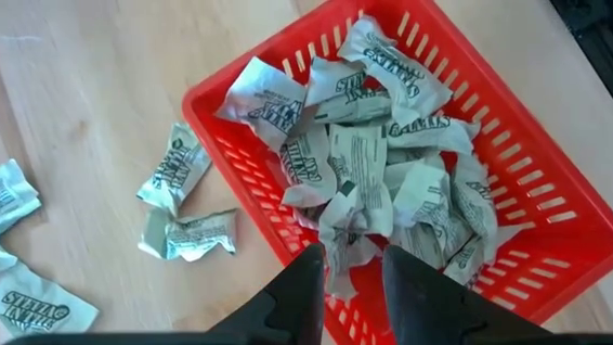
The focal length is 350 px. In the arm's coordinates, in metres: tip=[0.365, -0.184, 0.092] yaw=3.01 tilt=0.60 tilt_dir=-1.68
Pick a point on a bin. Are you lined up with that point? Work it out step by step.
Bin: at (260, 174)
Where the gripper would land, going straight down: (346, 270)
Error right in the picture ≈ -0.041 m
Error up in the picture ≈ 0.044 m
Picture right, in the arm's axes = (cos(yaw), sin(yaw)) = (cos(3.01), sin(3.01)) = (-0.991, 0.131)
Picture up, in the arm's axes = (-sin(yaw), cos(yaw)) = (-0.131, -0.991)
Move = error right × picture right + error up × picture up = -0.041 × (-0.991, 0.131) + 0.044 × (-0.131, -0.991) = (0.035, -0.049) m
Target = tip + move = (0.365, -0.184) + (0.035, -0.049) = (0.400, -0.233) m
Distance to move = √(0.035² + (-0.049)²) = 0.060 m
Lined up (within 0.02 m)? 0.060 ≥ 0.02, so no
